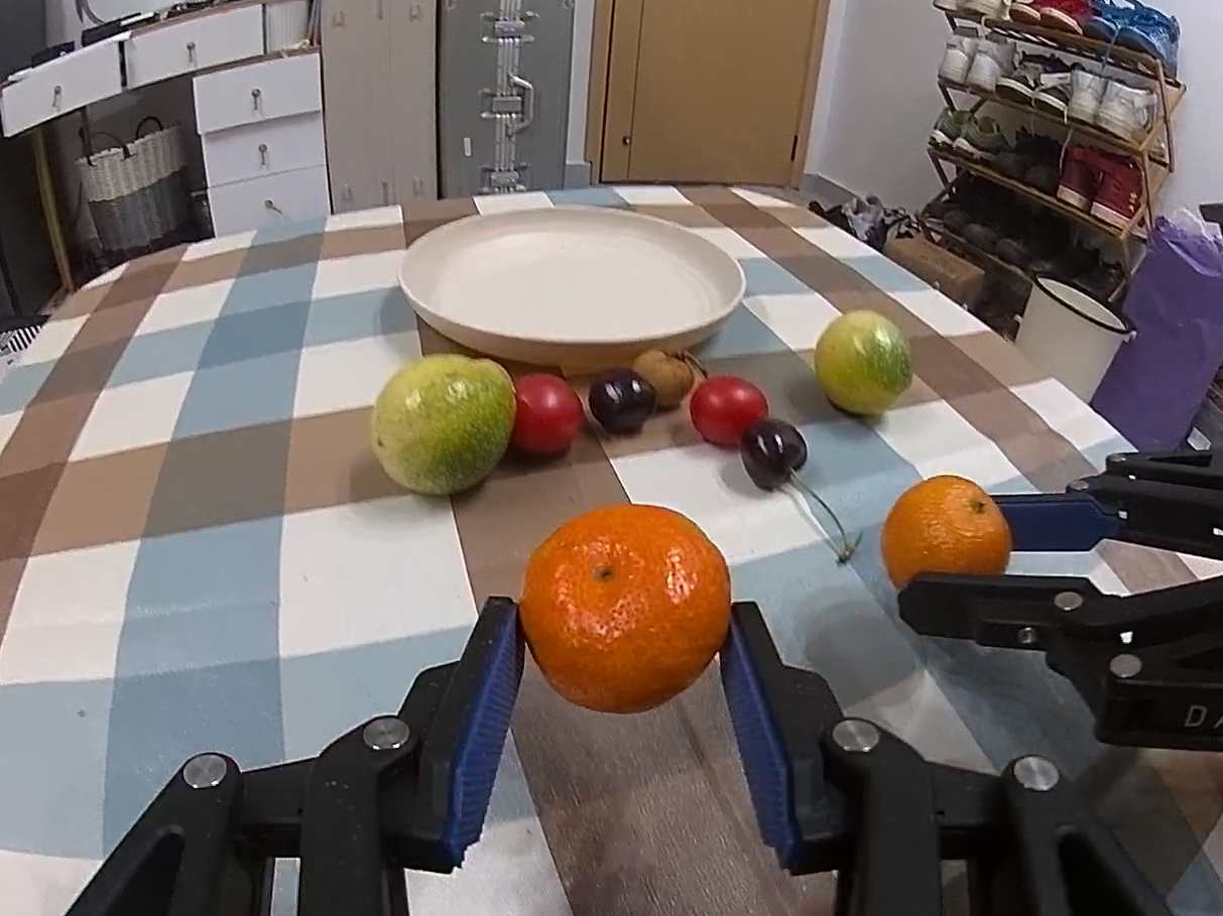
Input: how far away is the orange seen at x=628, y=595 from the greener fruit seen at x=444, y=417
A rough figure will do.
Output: ~0.11 meters.
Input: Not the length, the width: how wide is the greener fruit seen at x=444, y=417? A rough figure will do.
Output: ~0.05 meters.
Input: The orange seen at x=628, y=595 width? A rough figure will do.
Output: ~0.04 meters.
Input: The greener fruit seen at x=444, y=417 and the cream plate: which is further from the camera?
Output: The cream plate.
